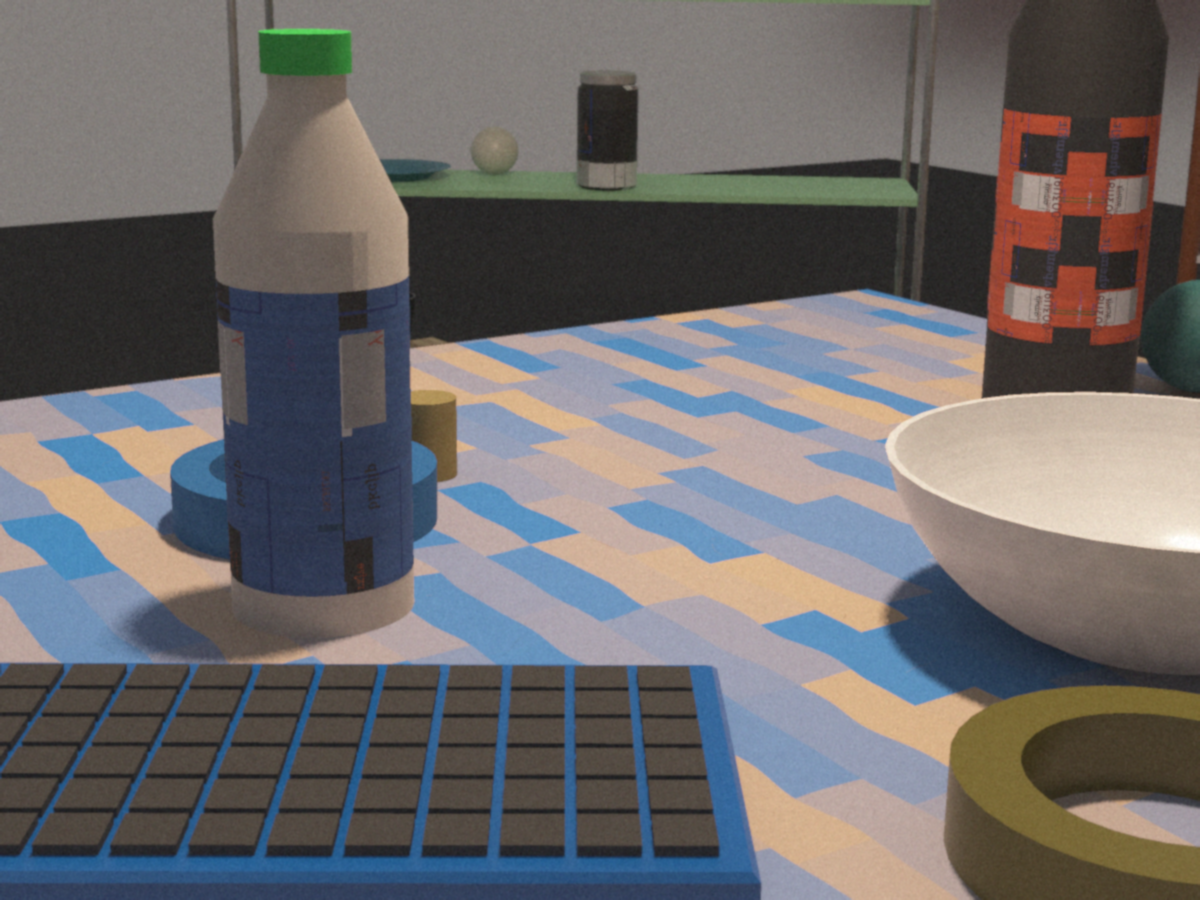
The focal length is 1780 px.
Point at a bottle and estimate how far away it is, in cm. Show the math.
Pixel: (314, 358)
Edges: (306, 29), (319, 637)
Span in the image = √((319 − 306)² + (637 − 29)²) = 608 px
True span ≈ 20.1 cm
Depth = focal length × true span ÷ span in the image = 1780 × 20.1 ÷ 608 = 58.8 cm
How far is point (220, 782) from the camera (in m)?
0.465
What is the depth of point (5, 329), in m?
3.858
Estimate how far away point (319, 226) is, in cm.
56.7
